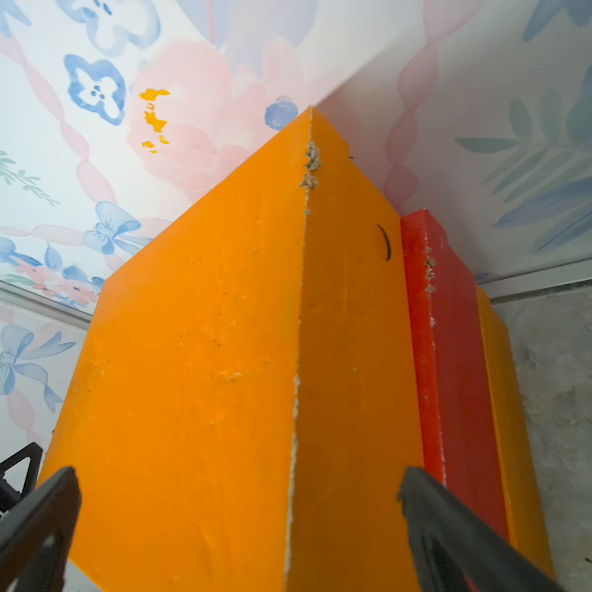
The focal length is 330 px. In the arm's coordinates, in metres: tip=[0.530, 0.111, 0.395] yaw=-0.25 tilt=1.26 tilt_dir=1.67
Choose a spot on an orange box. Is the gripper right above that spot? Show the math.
Orange box: pixel (238, 436)
Going straight down, the gripper lands at: (546, 543)
Error right in the picture ≈ -0.034 m
Error up in the picture ≈ 0.025 m
Picture right, in the arm's axes = (cos(yaw), sin(yaw)) = (cos(-0.25), sin(-0.25)) = (0.969, -0.247)
Picture up, in the arm's axes = (-sin(yaw), cos(yaw)) = (0.247, 0.969)
Move = error right × picture right + error up × picture up = -0.034 × (0.969, -0.247) + 0.025 × (0.247, 0.969) = (-0.027, 0.033) m
Goal = tip + move = (0.530, 0.111) + (-0.027, 0.033) = (0.503, 0.144) m
Distance to move = √((-0.027)² + 0.033²) = 0.043 m
Lined up (within 0.02 m)? 0.043 ≥ 0.02, so no
